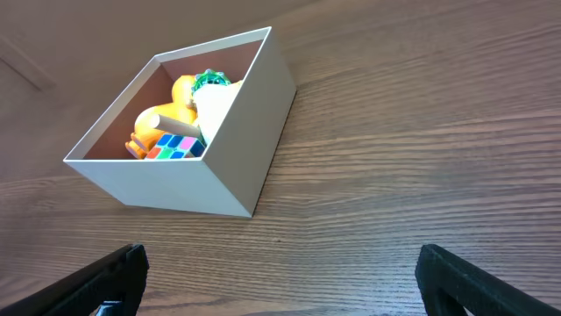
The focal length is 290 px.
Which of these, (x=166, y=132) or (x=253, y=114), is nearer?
(x=253, y=114)

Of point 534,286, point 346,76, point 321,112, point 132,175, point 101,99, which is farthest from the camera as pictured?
point 101,99

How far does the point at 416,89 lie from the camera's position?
0.991 feet

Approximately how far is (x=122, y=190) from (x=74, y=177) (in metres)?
0.21

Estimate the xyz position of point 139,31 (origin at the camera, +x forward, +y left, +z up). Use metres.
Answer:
(0.667, 0.326, 0.297)

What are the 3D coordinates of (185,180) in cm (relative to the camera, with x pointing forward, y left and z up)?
(24.6, 8.0, -2.0)

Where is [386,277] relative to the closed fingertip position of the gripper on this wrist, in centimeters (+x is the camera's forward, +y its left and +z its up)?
(10.3, -7.6, -5.0)

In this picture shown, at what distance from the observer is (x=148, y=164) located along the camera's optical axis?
239mm

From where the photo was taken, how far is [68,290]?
0.209 ft

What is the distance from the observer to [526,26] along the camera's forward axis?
303 mm

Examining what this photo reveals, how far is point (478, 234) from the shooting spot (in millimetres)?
194

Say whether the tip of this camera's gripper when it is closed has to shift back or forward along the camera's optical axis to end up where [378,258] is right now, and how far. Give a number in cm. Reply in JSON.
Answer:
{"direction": "forward", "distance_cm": 11.3}

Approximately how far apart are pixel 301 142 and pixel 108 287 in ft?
0.83

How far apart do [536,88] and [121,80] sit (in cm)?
73.8

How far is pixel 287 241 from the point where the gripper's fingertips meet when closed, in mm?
153

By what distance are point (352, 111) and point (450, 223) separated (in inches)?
6.07

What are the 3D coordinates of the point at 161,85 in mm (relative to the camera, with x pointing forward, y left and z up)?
(407, 167, 102)

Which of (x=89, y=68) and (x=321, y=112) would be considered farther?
(x=89, y=68)

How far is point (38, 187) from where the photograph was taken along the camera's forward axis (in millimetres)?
475

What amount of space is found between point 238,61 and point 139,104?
0.14 meters

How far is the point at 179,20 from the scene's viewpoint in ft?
2.07

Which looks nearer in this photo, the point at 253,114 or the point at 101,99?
the point at 253,114

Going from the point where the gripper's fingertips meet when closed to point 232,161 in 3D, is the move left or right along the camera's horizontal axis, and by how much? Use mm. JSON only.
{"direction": "left", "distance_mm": 39}

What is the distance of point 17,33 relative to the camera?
738 millimetres

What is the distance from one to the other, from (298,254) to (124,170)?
0.583 ft

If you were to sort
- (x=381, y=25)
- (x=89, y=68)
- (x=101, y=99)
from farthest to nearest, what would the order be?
(x=89, y=68), (x=101, y=99), (x=381, y=25)

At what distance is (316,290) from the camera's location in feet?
0.69
